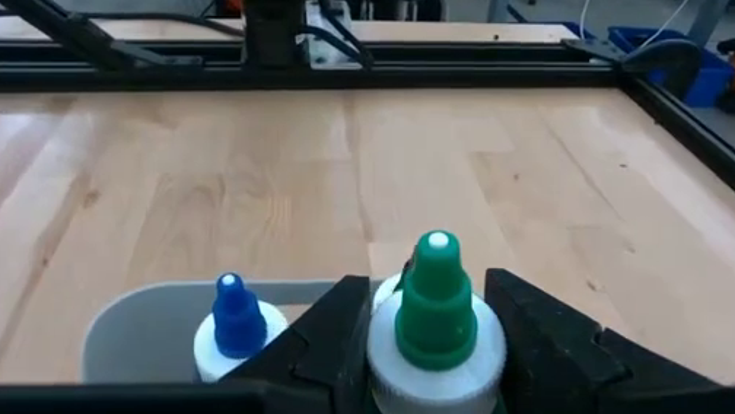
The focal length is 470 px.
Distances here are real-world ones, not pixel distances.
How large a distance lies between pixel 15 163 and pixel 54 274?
0.13 metres

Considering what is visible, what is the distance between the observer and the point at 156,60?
42.2 centimetres

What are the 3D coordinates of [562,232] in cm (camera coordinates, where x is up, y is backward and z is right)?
(-1.7, -32.0, 13.4)

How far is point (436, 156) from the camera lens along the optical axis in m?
0.38

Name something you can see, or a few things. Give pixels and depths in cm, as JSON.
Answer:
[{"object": "green-tipped bottle", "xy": [435, 324], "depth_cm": 7.7}]

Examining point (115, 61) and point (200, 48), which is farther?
point (200, 48)

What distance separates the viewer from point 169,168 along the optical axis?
0.35 metres

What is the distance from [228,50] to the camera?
0.47 meters

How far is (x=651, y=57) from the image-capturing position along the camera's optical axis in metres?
0.47

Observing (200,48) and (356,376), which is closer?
(356,376)

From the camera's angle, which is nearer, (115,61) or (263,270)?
(263,270)

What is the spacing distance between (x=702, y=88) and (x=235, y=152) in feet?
8.07

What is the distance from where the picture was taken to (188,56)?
0.47 m

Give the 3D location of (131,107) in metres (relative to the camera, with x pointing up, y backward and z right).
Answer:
(0.086, -0.413, -0.202)

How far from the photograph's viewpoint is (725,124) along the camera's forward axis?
2.09 meters

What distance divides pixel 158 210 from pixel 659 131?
43.1cm

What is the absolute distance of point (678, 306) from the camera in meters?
0.28

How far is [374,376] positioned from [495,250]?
0.766 feet
